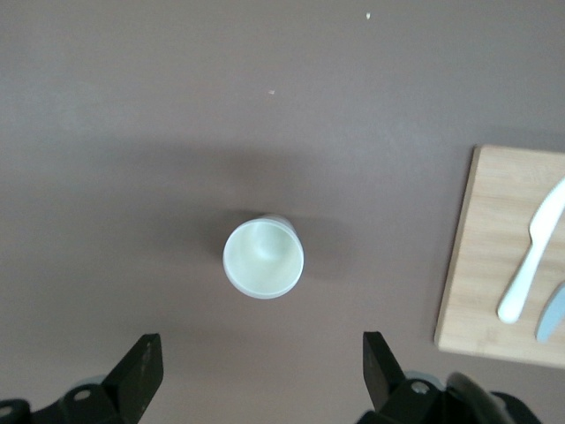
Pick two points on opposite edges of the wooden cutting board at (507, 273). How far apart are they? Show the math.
True size ≈ 23.8 cm
Opposite edges: (499, 358), (521, 149)
Apparent size = √((521 - 499)² + (358 - 149)²) = 210 px
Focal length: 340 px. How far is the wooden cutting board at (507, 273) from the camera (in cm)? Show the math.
Depth = focal length × true size / apparent size = 340 × 23.8 / 210 = 38.5 cm
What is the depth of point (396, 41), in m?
0.355
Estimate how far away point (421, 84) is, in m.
0.360
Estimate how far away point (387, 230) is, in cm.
39.0
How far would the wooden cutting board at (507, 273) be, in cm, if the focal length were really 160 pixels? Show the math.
Depth = focal length × true size / apparent size = 160 × 23.8 / 210 = 18.1 cm
